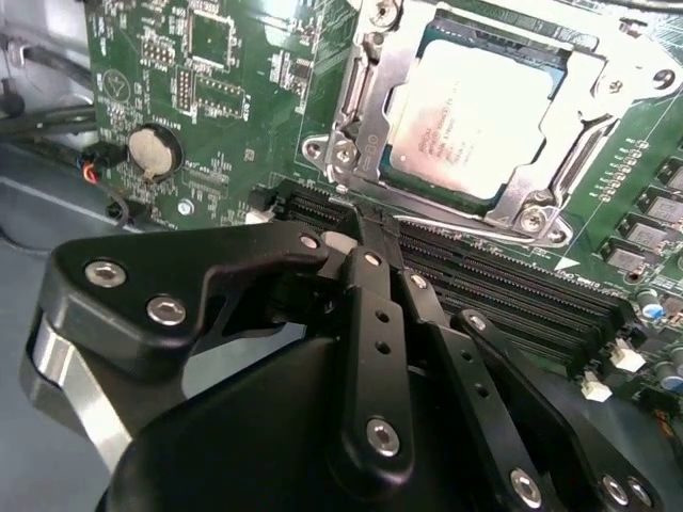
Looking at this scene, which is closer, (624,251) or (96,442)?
(96,442)

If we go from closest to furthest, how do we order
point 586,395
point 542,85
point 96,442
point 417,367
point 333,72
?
1. point 96,442
2. point 417,367
3. point 542,85
4. point 333,72
5. point 586,395

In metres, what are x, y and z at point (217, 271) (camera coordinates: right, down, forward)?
(-0.024, 0.003, 0.084)

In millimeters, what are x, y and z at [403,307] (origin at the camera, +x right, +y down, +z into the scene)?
(17, 14, 114)

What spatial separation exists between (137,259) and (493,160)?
0.110 metres

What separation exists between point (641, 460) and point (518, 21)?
0.544 feet

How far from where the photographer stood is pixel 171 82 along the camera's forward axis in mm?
160

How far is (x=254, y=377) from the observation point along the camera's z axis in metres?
0.071

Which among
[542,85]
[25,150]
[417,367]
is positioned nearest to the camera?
[417,367]

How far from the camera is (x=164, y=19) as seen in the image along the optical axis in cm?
14.8

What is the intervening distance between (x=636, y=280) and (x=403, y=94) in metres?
0.108

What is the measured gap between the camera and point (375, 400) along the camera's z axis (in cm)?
6.8

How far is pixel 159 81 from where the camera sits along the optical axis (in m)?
0.161

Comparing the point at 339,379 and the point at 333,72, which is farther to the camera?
the point at 333,72

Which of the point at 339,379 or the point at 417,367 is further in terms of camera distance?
the point at 417,367

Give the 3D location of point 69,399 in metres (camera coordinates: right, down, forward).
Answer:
(-0.045, 0.024, 0.070)

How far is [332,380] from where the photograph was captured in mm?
77

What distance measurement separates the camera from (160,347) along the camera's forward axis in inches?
2.55

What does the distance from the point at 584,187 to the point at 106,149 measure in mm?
185

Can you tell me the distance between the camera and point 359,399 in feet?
0.219

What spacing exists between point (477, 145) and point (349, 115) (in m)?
0.043

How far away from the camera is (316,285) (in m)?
0.110

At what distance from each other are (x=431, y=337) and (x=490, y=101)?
75 millimetres
